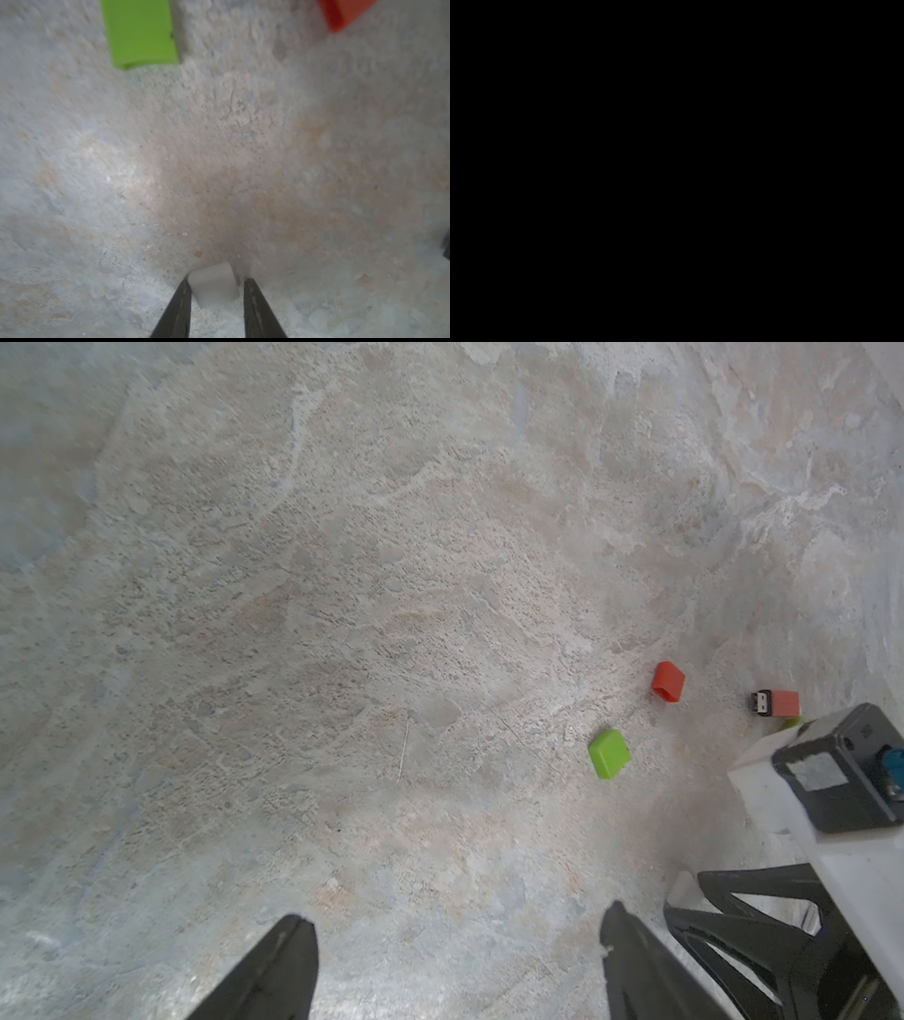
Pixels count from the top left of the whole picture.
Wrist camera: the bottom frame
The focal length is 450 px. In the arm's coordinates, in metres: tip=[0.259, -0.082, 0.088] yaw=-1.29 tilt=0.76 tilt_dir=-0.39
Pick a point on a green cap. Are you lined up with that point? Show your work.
Green cap: at (611, 752)
Where the gripper would land if it went straight down: (356, 847)
Offset right in the image ~ 0.121 m
Offset up in the image ~ 0.027 m
Image right, in the arm's axes = (cos(yaw), sin(yaw)) = (cos(-1.29), sin(-1.29)) = (0.277, -0.961)
Image up, in the arm's axes = (-sin(yaw), cos(yaw)) = (0.961, 0.277)
Move = offset right * image right + offset up * image up = 0.121 * (0.277, -0.961) + 0.027 * (0.961, 0.277) = (0.059, -0.109) m
Goal = tip + move = (0.259, -0.082) + (0.059, -0.109) = (0.318, -0.191) m
Distance to move = sqrt(0.059**2 + (-0.109)**2) = 0.124 m
Lined up (within 0.02 m)? 0.124 >= 0.02, so no
